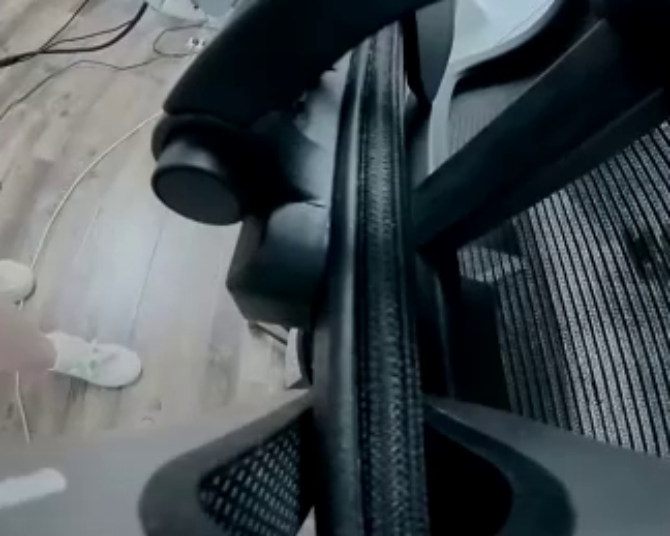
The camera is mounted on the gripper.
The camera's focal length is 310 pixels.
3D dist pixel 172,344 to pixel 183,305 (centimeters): 11.2
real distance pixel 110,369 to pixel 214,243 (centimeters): 46.1
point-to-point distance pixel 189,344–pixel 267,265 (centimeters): 84.5
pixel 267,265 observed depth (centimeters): 9.8
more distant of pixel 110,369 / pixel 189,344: pixel 189,344
